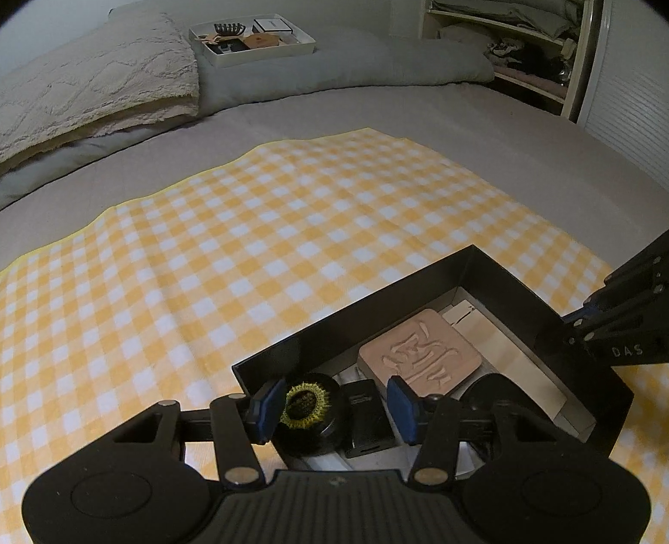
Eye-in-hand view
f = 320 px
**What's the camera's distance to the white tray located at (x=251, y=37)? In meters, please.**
0.733 m.

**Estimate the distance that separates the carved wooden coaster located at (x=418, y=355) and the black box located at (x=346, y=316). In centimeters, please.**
6.5 cm.

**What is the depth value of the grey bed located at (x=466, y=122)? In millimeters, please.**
731 mm.

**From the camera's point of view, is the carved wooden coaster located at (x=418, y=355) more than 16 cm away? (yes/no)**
Yes.

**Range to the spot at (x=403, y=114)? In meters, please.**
0.732 m.

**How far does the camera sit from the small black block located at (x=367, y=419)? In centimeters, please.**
17.9 cm.

